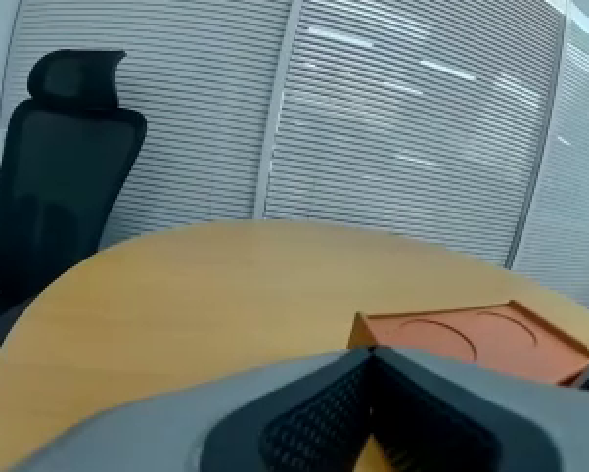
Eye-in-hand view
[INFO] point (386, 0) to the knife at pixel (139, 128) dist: not in the image
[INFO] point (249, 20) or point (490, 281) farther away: point (249, 20)
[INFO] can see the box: YES
